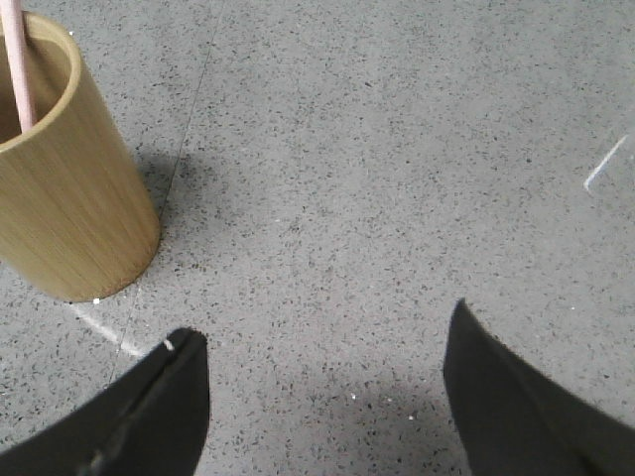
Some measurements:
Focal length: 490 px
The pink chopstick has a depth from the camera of 0.209 m.
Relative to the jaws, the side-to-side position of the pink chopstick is 0.130 m left.
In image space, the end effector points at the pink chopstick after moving up.
